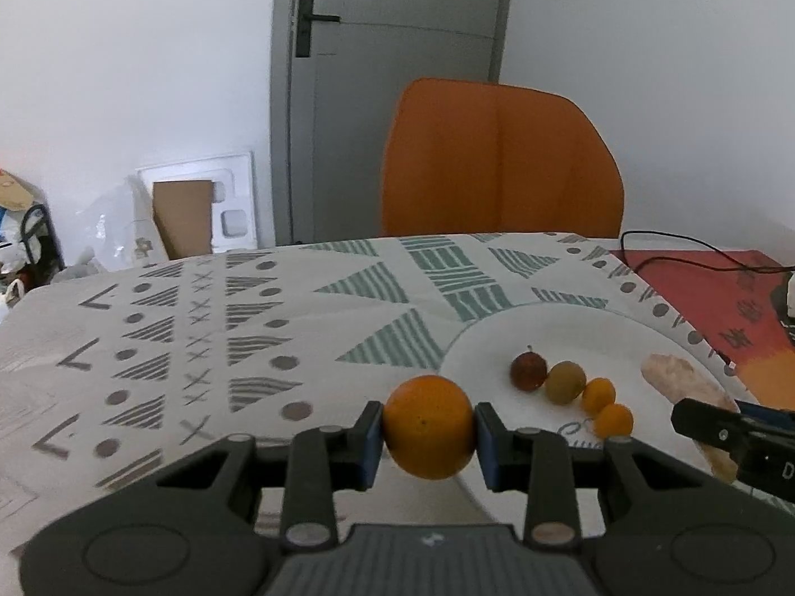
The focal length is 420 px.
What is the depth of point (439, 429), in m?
0.13
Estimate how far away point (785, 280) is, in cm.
53.8
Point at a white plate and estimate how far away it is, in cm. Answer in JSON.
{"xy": [608, 344], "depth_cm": 29.1}
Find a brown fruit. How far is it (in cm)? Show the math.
Position in the image: (565, 383)
Edges: (548, 398), (580, 366)
Size in the image = √((580 - 548)² + (398 - 366)²) = 45 px
Physical size ≈ 3.0 cm
Distance from the camera = focal length · physical size / size in the image = 420 · 3.0 / 45 = 28.0 cm
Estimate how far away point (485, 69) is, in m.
1.48
